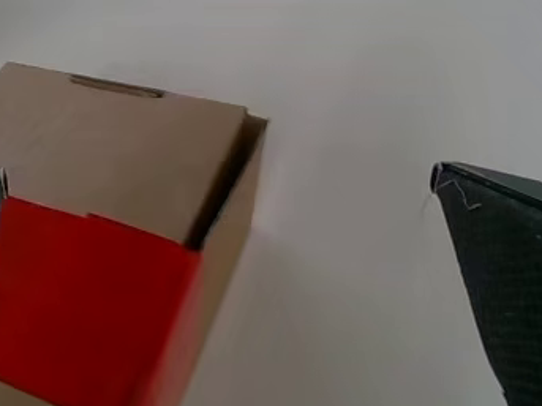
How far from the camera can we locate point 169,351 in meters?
0.14

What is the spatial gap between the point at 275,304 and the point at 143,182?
0.07 m

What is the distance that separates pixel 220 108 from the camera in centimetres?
18.2

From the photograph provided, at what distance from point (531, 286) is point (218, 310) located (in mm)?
139

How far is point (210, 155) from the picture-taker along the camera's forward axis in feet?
0.56

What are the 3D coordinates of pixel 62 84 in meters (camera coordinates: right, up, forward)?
(-0.067, 0.038, 0.191)

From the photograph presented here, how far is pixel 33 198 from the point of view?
16.0 cm

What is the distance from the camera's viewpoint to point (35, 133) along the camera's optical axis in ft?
0.58

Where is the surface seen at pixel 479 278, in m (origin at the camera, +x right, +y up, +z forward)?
(0.029, -0.011, 0.095)

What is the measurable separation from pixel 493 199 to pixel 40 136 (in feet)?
0.43

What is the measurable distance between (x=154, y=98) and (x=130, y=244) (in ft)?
0.18

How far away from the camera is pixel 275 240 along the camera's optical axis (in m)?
0.23

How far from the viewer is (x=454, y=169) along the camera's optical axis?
0.330 ft

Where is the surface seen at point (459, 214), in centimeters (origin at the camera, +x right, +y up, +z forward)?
(2.9, -0.1, 10.1)

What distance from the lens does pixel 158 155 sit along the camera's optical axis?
17.0cm

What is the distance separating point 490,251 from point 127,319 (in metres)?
0.08

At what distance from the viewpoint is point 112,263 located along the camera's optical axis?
14.6 centimetres
